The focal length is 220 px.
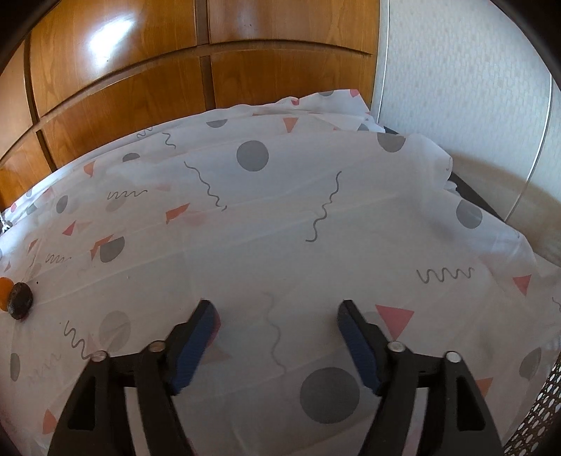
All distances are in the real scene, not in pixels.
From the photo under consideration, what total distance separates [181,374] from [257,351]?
0.162 feet

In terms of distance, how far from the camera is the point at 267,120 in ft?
0.873

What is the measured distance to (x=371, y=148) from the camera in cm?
17.3

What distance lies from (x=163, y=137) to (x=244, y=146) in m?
0.146

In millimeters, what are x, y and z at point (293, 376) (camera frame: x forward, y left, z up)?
(95, -9, -67)

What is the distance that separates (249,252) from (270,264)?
0.058ft

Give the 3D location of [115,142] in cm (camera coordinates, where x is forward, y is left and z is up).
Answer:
(29.2, 30.4, 19.5)

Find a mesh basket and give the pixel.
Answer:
(536, 414)

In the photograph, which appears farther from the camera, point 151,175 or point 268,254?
point 151,175

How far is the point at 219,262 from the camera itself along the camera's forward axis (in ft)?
0.471

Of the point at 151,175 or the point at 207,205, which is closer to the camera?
the point at 207,205

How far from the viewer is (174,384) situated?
2.22 inches

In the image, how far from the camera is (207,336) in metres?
0.093

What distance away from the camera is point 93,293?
0.403 feet

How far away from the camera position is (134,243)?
157 millimetres

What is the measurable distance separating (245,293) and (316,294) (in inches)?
1.70

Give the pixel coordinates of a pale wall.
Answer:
[456,70]

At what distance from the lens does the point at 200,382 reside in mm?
91

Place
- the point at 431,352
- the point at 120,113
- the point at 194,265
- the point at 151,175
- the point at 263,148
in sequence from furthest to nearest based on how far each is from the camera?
the point at 120,113, the point at 151,175, the point at 263,148, the point at 194,265, the point at 431,352
